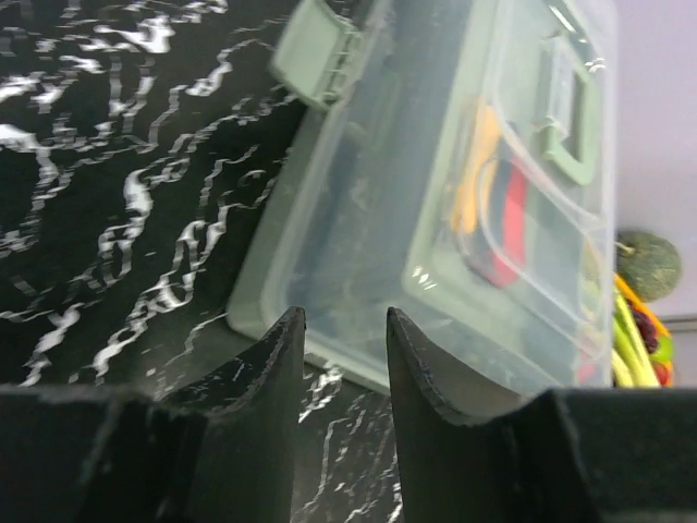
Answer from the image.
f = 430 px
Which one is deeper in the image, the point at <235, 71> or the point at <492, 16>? The point at <235, 71>
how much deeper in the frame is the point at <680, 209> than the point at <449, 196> 46.8 centimetres
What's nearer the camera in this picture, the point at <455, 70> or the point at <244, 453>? The point at <244, 453>
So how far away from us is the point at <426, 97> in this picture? 25.5 centimetres
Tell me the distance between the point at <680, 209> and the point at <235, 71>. 71.6 centimetres
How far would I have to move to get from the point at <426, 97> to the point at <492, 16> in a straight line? 7.6 centimetres
